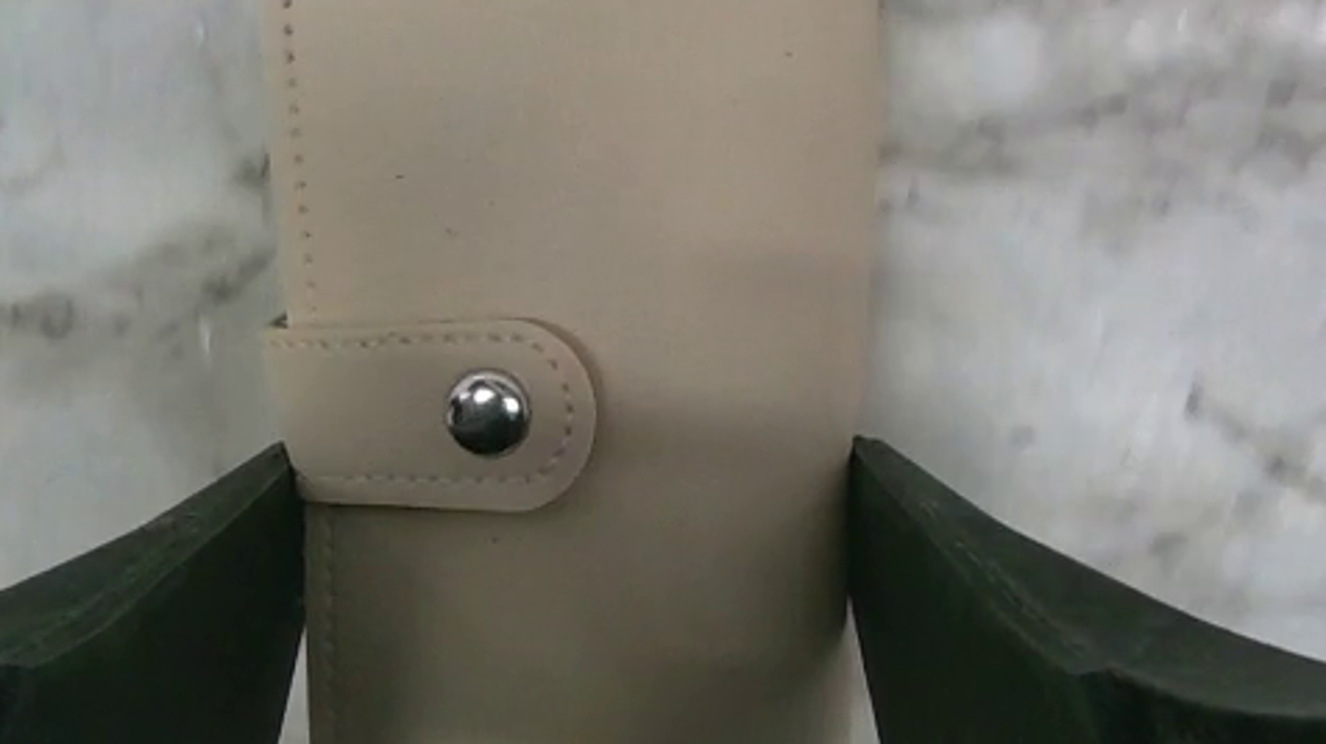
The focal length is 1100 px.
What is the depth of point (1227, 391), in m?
0.14
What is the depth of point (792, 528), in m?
0.13
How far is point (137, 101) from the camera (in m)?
0.16
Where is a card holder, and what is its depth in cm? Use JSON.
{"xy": [564, 154], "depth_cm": 12.6}
